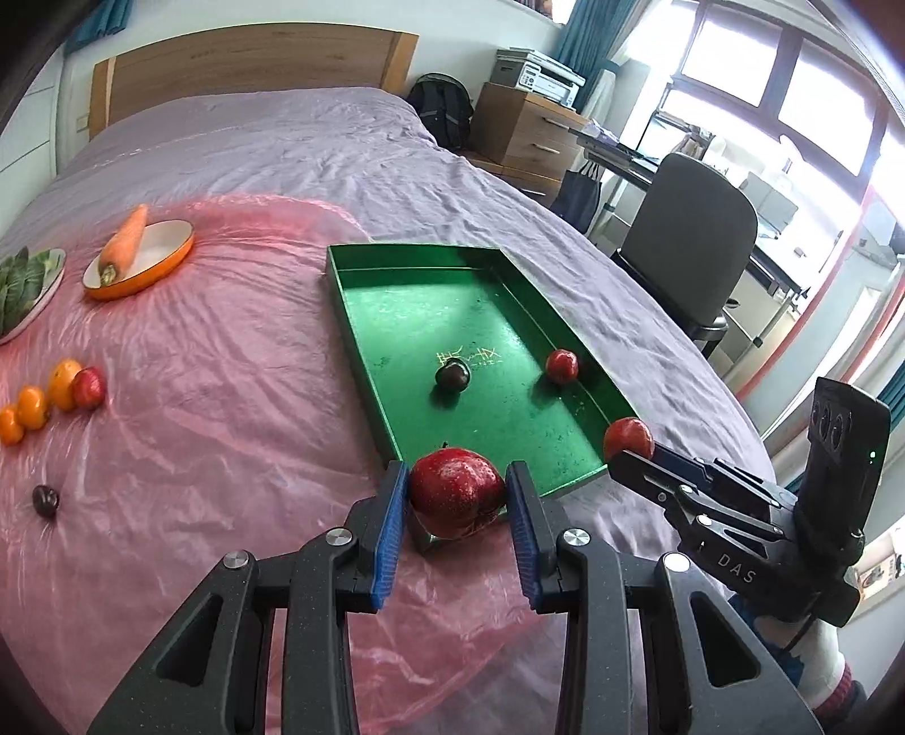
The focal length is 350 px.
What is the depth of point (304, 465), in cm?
20.1
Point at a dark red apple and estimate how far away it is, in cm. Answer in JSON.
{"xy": [456, 500], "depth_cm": 10.7}
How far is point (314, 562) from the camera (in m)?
0.07
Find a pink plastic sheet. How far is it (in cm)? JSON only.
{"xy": [227, 396], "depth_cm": 21.0}
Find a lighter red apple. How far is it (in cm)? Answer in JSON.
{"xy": [626, 433], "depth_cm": 18.2}
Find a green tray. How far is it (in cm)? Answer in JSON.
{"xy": [408, 306], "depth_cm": 34.2}
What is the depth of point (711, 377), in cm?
43.4
